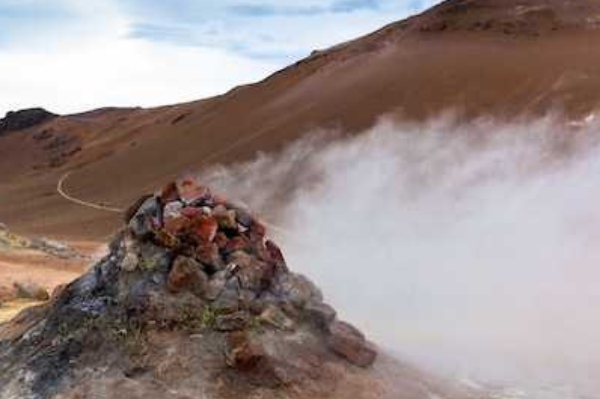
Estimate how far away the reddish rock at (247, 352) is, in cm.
534.0
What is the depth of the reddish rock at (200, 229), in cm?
608.6
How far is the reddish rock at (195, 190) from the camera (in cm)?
638.1
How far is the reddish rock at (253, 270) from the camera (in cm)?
597.7
